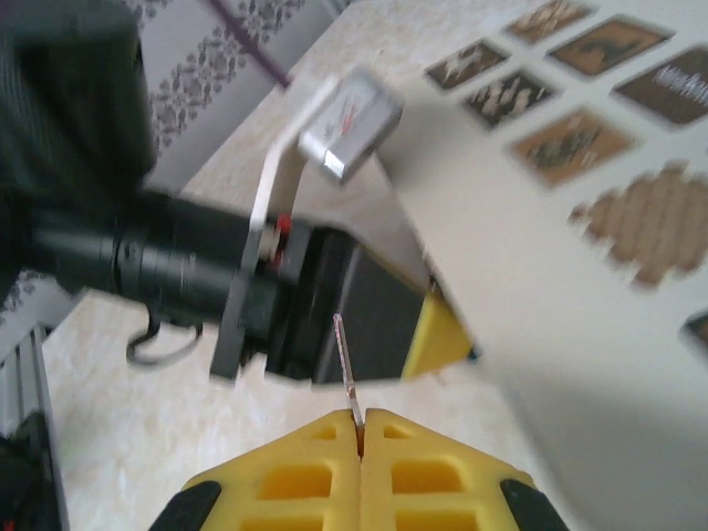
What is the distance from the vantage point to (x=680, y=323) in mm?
115

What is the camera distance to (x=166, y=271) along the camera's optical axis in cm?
17.9

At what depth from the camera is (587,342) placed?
0.12m

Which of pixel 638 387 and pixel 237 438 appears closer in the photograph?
pixel 638 387

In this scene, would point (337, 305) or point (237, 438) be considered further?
point (237, 438)

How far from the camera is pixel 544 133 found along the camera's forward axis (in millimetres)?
179

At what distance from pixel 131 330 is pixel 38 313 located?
279 mm

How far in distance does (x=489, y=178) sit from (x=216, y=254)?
0.12m

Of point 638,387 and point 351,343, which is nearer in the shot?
point 638,387

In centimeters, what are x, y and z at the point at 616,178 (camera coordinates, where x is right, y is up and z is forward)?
(9.1, 3.2, 14.9)

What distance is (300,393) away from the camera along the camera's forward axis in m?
0.30

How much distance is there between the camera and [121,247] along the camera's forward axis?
7.07 inches

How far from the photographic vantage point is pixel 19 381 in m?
0.57

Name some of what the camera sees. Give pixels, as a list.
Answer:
- key (345, 360)

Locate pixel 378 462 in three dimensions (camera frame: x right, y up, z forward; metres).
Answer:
(0.004, -0.031, 0.069)

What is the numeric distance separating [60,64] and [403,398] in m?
0.22

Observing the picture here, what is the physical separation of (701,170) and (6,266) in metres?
0.27

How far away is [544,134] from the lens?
0.18 m
